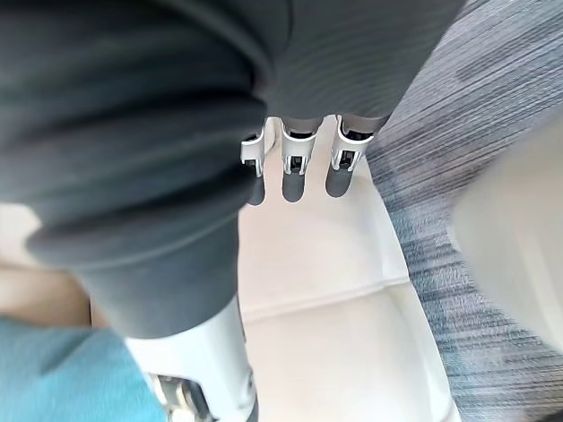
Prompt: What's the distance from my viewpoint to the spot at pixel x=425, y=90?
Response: It's about 0.579 meters away.

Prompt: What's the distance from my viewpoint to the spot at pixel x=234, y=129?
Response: It's about 0.063 meters away.

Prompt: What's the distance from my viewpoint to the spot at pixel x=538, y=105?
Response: It's about 0.475 meters away.

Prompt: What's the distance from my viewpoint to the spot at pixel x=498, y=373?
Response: It's about 0.447 meters away.

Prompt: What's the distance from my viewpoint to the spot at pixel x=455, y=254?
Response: It's about 0.504 meters away.

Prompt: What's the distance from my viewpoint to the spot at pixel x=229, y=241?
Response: It's about 0.072 meters away.

